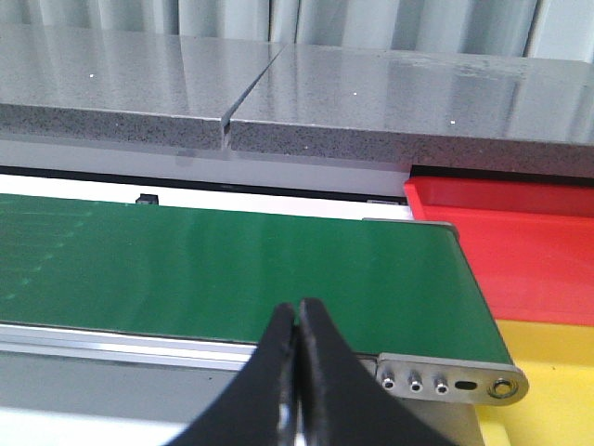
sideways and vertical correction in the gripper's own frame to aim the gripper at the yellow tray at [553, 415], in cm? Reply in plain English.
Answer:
Shift 16.8 centimetres to the right and 16.2 centimetres down.
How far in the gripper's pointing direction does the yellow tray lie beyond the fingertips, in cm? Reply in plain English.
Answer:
14.1 centimetres or so.
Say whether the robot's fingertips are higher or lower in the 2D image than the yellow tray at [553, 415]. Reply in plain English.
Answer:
The robot's fingertips are higher in the 2D image.
